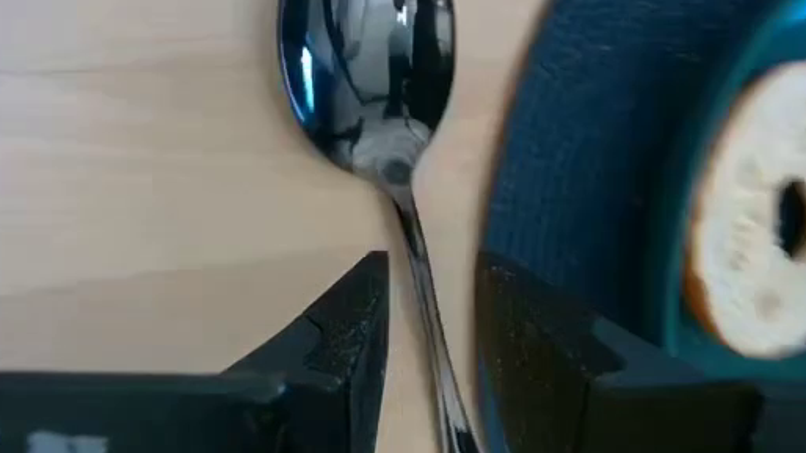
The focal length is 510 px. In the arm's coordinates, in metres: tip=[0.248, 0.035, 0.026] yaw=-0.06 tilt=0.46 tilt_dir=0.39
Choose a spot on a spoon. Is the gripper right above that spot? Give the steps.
Spoon: pixel (369, 43)
Spot straight below the gripper: (353, 223)
Offset right in the picture ~ -0.003 m
Offset up in the picture ~ 0.050 m
Picture right, in the arm's axes = (cos(yaw), sin(yaw)) = (cos(-0.06), sin(-0.06)) = (0.998, -0.060)
Picture up, in the arm's axes = (-sin(yaw), cos(yaw)) = (0.060, 0.998)
Move = offset right * picture right + offset up * picture up = -0.003 * (0.998, -0.060) + 0.050 * (0.060, 0.998) = (0.000, 0.050) m
New position = tip + move = (0.248, 0.035) + (0.000, 0.050) = (0.248, 0.085) m
Distance to move = sqrt(0.000**2 + 0.050**2) = 0.050 m
Lined up (within 0.02 m)? 0.050 >= 0.02, so no
